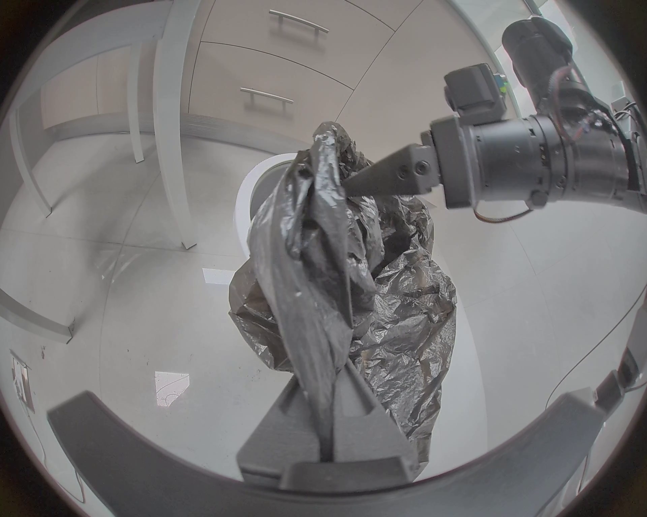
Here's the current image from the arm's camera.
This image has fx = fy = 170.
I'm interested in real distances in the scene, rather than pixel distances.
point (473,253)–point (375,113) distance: 0.792 metres
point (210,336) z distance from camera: 0.261 metres
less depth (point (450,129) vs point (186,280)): point (450,129)
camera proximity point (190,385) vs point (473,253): point (190,385)
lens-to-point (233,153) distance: 0.508 metres
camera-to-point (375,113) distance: 0.456 metres
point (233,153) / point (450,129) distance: 0.656 metres
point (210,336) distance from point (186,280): 0.117 metres
